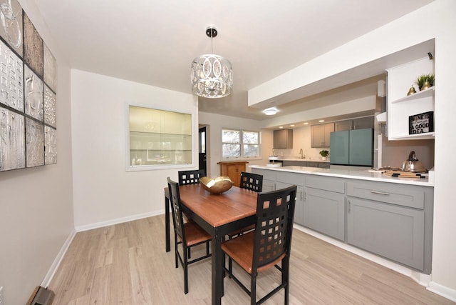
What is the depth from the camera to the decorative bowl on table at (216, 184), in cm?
173.3
